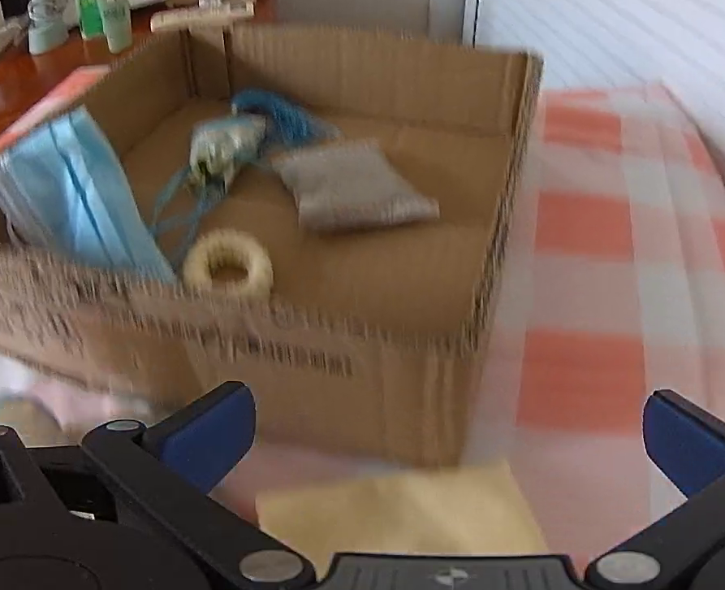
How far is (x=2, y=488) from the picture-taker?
0.263 feet

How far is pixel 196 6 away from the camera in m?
0.776

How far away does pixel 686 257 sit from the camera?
298 mm

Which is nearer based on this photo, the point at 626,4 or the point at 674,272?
the point at 674,272

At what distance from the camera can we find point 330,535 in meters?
0.198

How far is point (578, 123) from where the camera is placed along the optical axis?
0.396 meters

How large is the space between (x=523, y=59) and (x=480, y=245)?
13.6 cm

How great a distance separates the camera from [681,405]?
0.364 feet

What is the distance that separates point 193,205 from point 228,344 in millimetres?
146

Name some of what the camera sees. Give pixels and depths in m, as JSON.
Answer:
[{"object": "cream scrunchie", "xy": [229, 263], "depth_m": 0.282}, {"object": "yellow cloth", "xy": [403, 511], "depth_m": 0.202}, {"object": "cardboard box", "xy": [343, 344], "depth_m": 0.177}]

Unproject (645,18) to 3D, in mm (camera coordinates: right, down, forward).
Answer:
(253, -252, 465)

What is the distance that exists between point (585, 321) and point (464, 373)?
0.405 feet

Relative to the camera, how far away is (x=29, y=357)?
0.850 ft

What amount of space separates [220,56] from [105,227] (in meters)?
0.203

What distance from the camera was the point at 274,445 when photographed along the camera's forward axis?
23.7 cm

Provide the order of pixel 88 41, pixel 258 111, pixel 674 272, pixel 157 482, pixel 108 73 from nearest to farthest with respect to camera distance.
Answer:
1. pixel 157 482
2. pixel 674 272
3. pixel 108 73
4. pixel 258 111
5. pixel 88 41

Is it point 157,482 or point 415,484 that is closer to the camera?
point 157,482

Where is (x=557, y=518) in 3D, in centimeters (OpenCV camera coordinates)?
(6.9, 8.3, 20.4)
